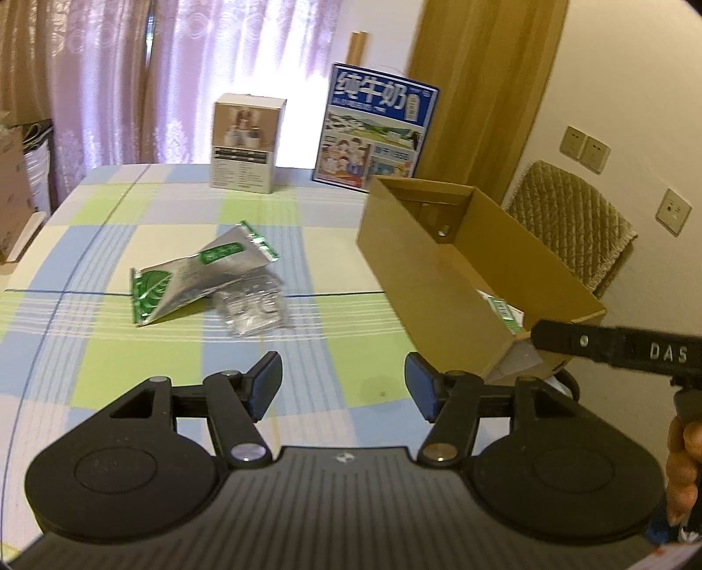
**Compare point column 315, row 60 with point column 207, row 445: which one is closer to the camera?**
point column 207, row 445

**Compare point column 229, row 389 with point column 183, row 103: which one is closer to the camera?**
point column 229, row 389

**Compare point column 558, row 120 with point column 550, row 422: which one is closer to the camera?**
point column 550, row 422

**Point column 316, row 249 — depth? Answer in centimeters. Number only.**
51.4

